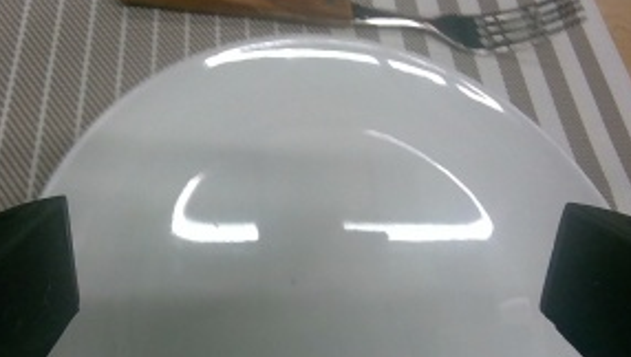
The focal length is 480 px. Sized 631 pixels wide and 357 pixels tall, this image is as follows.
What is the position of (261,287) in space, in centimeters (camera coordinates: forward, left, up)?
(15.3, 1.8, -3.5)

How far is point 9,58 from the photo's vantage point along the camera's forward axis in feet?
0.560

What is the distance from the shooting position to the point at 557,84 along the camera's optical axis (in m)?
0.237

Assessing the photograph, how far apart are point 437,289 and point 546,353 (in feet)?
0.134

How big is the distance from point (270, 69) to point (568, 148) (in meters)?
0.134

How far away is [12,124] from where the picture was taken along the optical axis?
159 mm

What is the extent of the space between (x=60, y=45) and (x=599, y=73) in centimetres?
24.5

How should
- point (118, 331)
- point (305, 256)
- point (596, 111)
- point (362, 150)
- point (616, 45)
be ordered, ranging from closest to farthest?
point (118, 331)
point (305, 256)
point (362, 150)
point (596, 111)
point (616, 45)

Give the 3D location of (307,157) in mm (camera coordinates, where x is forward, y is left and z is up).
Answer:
(178, 3, 8)

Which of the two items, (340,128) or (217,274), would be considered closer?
(217,274)

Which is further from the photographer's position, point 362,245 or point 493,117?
point 493,117

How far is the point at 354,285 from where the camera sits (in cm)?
16.1

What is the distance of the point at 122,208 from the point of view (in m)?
0.147

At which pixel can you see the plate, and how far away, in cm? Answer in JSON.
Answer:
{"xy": [316, 243], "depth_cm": 16.5}

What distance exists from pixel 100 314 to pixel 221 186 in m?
0.057

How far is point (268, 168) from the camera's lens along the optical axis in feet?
0.565

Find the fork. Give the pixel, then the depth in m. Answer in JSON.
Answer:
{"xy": [327, 5], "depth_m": 0.212}

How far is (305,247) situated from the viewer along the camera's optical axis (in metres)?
0.163

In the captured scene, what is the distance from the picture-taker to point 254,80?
0.179m
